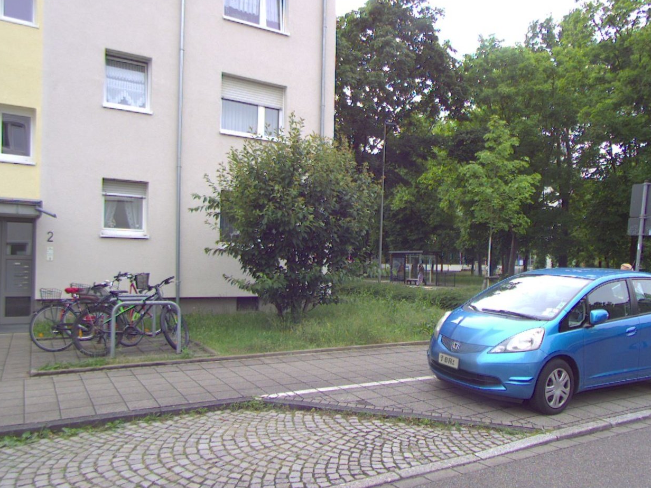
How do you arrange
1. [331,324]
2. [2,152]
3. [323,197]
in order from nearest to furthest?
[331,324], [323,197], [2,152]

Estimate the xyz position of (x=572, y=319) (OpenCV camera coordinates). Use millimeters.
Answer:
(2804, 821, 5813)

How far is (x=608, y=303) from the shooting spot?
6562mm

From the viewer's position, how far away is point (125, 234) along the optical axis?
11.8m

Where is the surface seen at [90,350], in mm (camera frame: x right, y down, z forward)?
(-3115, 1370, 6935)

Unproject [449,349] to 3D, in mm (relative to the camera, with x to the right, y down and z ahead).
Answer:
(1410, 1143, 5812)

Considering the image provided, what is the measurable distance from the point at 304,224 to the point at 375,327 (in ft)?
7.47

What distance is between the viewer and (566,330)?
5616mm

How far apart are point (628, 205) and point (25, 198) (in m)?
11.4

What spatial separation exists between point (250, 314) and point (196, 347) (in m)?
2.95

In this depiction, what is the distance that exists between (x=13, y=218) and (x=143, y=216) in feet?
9.74

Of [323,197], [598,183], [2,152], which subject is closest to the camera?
[323,197]

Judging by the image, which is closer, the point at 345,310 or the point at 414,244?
the point at 345,310

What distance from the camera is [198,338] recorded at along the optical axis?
8.54 metres

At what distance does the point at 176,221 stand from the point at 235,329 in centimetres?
419

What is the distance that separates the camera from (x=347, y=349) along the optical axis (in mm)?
8400

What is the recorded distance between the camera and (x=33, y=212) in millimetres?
10978

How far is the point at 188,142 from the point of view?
41.2 ft

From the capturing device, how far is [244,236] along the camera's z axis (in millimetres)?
9711

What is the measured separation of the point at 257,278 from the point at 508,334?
179 inches

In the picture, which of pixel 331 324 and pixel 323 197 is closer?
pixel 331 324

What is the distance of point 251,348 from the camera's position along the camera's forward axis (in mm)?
7936

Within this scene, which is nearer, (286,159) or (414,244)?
(286,159)
